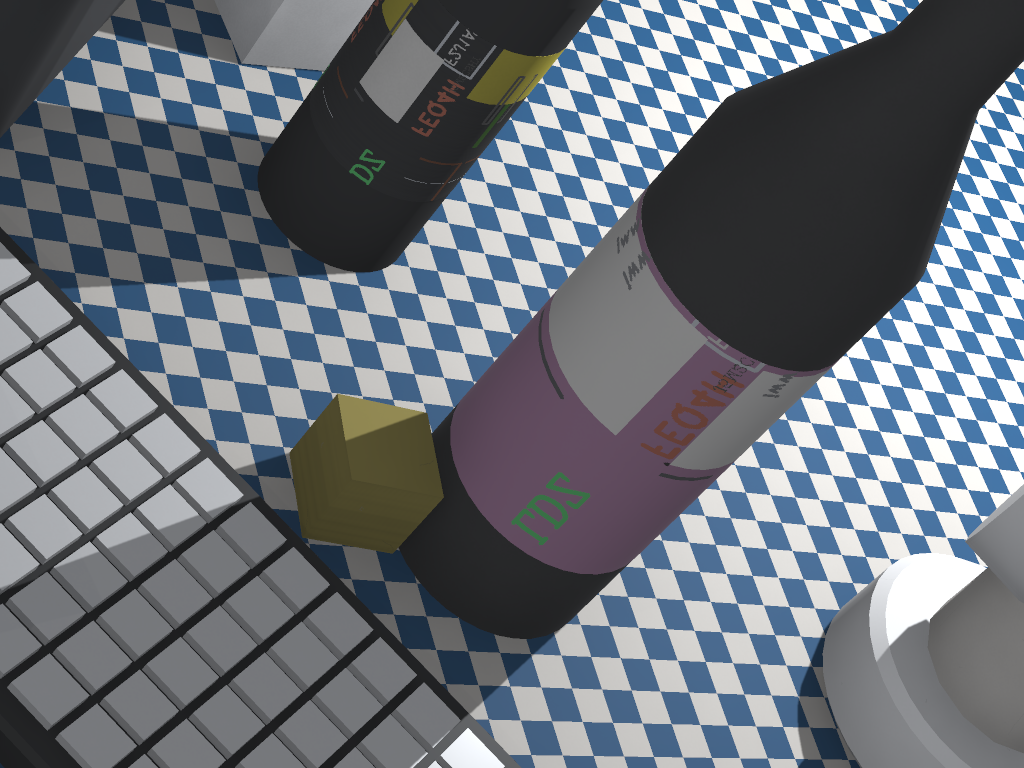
The image puts the block at <365, 474> at a depth of 742mm.
The vector from the block at <365, 474> to the spot at pixel <879, 23> has a length of 517mm.
The real-world distance between the spot at pixel <394, 261> and the spot at pixel <429, 16> is approximately 117mm.
Of the pair the spot at pixel <701, 103> and the spot at pixel <375, 79>, the one farther out is the spot at pixel <701, 103>.
As far as I can tell, the spot at pixel <493, 617> is 771mm from the camera.
The range from the camera to the spot at pixel <879, 23> is 1163mm.
